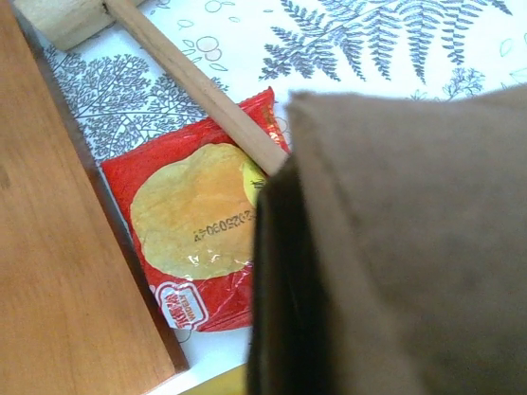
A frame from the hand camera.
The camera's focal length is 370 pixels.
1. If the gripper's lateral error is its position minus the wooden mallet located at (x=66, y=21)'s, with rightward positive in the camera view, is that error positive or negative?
positive
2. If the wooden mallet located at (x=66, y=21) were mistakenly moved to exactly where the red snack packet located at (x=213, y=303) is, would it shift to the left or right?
right
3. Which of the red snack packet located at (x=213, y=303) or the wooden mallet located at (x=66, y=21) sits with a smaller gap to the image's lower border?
the red snack packet
